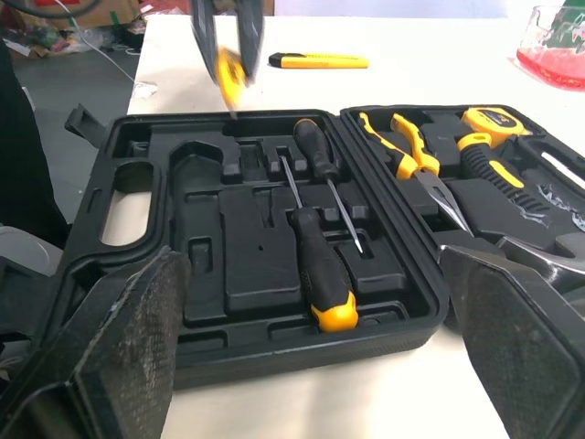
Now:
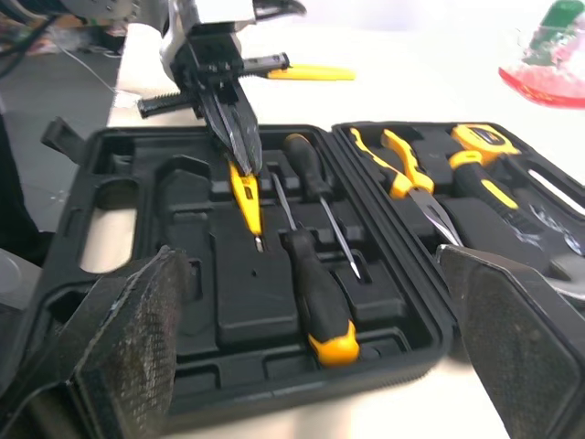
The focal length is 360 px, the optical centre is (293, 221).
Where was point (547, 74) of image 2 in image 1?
[567, 56]
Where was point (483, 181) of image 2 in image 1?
[490, 162]
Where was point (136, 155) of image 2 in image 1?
[152, 140]
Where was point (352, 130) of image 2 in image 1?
[361, 114]
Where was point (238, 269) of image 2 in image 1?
[245, 244]
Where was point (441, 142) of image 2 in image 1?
[450, 124]
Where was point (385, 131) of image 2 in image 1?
[394, 115]
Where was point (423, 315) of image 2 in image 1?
[422, 288]
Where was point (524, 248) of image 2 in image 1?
[528, 226]
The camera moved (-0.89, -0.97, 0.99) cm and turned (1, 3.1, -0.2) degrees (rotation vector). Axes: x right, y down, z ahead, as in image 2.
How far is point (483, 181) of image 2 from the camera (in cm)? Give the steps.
Same point in image 1: (490, 162)
Lens distortion: small
Corrected for the turn = (490, 162) rotated by (-1, -3.1, 0.2) degrees = (465, 171)
Disparity in x = 465 - 483 = -18 px
Pixels from centre = 465 - 293 = 172 px
Depth = (focal length · move right - pixels from centre · move ahead) / disparity = (360 · (-0.89) - 172 · 0.99) / (-18) = (-320.4 - 170.28) / (-18) = -490.68 / (-18) = 27.3 cm
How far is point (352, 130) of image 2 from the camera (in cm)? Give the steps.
Same point in image 1: (361, 114)
Lens distortion: small
Corrected for the turn = (361, 114) rotated by (-1, -3.1, 0.2) degrees = (341, 122)
Disparity in x = 341 - 352 = -11 px
Pixels from centre = 341 - 293 = 48 px
Depth = (focal length · move right - pixels from centre · move ahead) / disparity = (360 · (-0.89) - 48 · 0.99) / (-11) = (-320.4 - 47.52) / (-11) = -367.92 / (-11) = 33.4 cm
